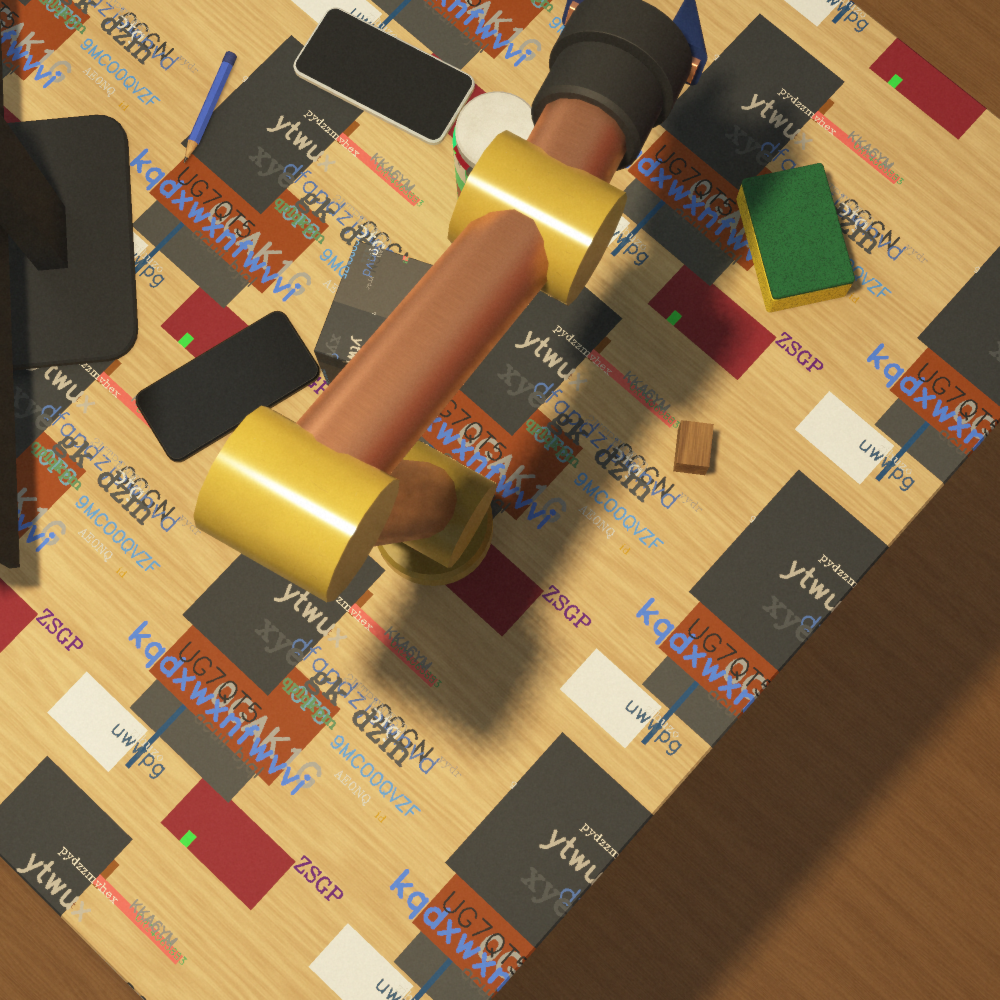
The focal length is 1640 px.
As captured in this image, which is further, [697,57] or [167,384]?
[167,384]

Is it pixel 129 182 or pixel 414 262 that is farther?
pixel 129 182

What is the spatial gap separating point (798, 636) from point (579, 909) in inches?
37.95

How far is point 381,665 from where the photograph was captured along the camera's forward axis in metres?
1.312

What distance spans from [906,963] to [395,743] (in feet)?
3.693

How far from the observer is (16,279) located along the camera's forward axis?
4.507 feet

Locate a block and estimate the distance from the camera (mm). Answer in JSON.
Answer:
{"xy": [693, 447], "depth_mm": 1316}

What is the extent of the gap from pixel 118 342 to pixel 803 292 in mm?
566

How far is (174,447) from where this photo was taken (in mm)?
1343

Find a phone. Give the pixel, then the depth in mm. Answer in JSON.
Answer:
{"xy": [227, 386], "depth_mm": 1354}

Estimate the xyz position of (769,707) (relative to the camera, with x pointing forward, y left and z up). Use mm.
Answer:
(2218, -365, -281)

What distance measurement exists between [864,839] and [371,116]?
1247 millimetres

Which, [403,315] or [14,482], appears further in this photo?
[14,482]

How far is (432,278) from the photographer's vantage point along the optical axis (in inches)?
35.59

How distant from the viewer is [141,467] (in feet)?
4.424

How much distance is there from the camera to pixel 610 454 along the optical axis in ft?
4.418

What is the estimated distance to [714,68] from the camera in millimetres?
1418

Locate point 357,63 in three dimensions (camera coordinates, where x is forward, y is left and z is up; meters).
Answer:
(1.414, 0.123, 0.377)

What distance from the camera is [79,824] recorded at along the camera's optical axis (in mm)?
1288
